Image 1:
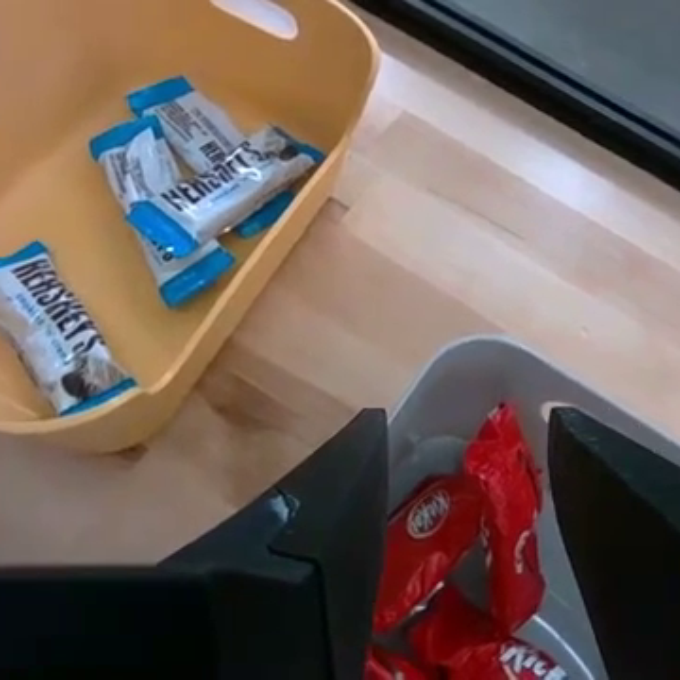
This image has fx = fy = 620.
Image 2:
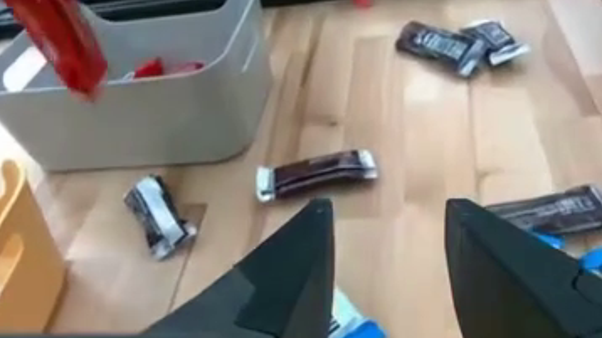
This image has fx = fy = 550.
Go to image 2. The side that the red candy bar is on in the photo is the left.
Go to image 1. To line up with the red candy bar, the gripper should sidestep right.
